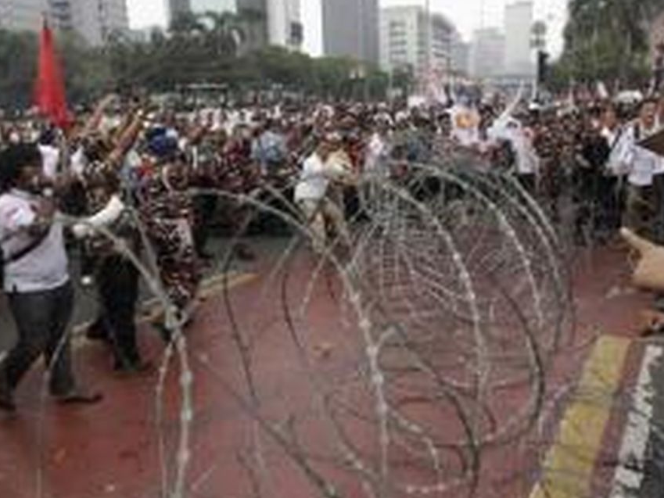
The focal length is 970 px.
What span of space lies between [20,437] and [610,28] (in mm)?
73878

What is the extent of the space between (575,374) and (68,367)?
3412mm

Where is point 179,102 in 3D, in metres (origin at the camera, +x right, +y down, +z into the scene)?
(-7.32, -7.05, 46.71)

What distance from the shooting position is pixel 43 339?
6058 mm

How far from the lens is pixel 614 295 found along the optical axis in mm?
8914

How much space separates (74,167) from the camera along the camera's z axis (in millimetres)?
8536

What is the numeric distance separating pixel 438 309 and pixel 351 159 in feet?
24.5

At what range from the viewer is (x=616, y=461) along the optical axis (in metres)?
4.65

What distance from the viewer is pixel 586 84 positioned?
56.3 meters

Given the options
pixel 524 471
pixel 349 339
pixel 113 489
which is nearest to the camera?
pixel 524 471

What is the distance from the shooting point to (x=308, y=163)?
11.3 m

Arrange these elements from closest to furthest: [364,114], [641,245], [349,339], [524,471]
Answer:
1. [641,245]
2. [524,471]
3. [349,339]
4. [364,114]

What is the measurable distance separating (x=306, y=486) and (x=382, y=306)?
53.5 inches

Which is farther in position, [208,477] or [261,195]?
[261,195]

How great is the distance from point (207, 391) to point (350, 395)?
1.26 m

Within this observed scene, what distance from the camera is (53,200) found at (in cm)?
606

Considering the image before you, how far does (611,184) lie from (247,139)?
5.91 meters

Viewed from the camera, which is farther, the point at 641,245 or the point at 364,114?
the point at 364,114

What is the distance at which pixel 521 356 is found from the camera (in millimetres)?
5375

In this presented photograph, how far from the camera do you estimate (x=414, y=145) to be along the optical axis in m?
10.0

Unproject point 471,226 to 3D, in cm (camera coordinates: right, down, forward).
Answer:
(76, -12, 533)

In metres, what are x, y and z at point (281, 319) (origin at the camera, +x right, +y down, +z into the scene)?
(-0.43, 0.61, 8.44)

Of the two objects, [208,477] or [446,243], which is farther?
[208,477]
